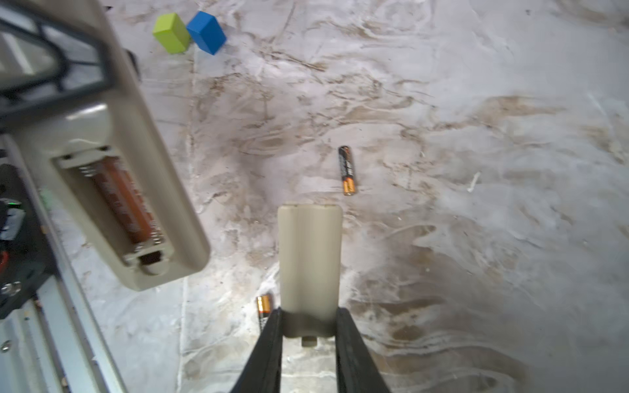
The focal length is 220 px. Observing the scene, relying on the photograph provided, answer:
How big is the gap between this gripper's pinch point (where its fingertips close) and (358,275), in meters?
0.09

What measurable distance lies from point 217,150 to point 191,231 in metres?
0.14

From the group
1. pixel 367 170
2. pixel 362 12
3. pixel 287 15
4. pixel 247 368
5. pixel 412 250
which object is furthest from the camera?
pixel 287 15

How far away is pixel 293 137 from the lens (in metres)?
0.23

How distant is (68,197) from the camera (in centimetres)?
9.5

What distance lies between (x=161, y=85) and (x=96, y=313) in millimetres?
260

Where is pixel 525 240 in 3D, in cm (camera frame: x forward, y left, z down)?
(15.8, -15.5, 3.1)

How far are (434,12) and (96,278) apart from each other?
44.3 centimetres

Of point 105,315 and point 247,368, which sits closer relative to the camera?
point 247,368

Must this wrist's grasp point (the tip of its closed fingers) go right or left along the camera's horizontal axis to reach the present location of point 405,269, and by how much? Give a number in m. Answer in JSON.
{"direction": "right", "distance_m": 0.074}

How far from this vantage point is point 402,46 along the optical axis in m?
0.23

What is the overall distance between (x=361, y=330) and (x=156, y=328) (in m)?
0.18

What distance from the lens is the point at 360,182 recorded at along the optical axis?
0.648 ft

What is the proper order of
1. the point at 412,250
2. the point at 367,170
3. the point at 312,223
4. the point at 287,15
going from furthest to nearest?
the point at 287,15 → the point at 367,170 → the point at 412,250 → the point at 312,223

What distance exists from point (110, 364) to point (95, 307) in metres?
0.06

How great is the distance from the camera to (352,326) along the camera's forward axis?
0.08 metres

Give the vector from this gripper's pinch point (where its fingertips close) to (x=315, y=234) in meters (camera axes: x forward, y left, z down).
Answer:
(-0.010, -0.003, -0.036)

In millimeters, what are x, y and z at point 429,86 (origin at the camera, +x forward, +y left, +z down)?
(213, -116, -97)

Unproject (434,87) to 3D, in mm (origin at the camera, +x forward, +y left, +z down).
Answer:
(212, -120, -96)

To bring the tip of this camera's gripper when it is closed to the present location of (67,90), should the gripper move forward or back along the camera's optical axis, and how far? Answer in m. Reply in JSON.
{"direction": "back", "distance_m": 0.018}

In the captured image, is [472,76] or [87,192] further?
[472,76]

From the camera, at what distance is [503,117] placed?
18.9 centimetres

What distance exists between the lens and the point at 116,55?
8.6 cm

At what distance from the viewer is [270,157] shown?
226 millimetres

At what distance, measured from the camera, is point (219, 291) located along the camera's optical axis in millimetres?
194

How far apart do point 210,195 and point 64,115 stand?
147 millimetres

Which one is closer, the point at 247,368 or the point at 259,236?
the point at 247,368
